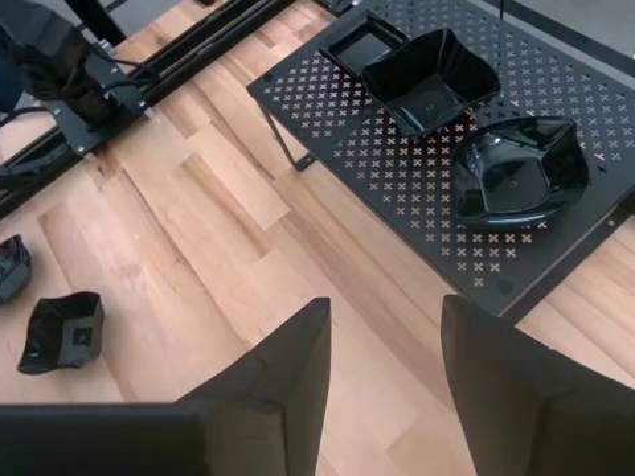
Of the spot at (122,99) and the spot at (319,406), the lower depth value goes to the spot at (319,406).
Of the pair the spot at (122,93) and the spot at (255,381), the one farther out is the spot at (122,93).
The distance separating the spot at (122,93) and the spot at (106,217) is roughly 202 mm.
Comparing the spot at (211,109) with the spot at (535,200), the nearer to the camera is the spot at (535,200).
